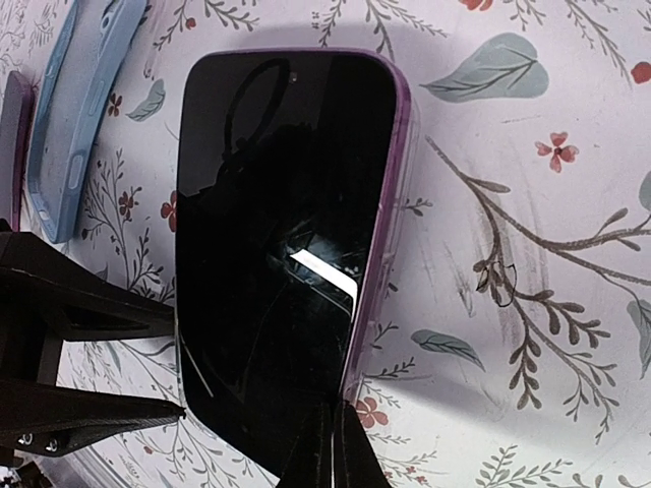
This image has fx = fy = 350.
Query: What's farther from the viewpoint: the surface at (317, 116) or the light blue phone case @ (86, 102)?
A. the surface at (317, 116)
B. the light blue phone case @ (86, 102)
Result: B
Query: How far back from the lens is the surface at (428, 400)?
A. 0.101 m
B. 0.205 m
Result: A
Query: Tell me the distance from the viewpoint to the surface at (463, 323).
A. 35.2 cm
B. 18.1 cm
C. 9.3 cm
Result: C
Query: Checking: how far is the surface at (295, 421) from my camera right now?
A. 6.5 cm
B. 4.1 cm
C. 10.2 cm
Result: C
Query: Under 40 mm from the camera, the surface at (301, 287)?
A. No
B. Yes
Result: A
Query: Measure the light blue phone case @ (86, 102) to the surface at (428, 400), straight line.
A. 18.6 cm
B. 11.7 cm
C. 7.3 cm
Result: A
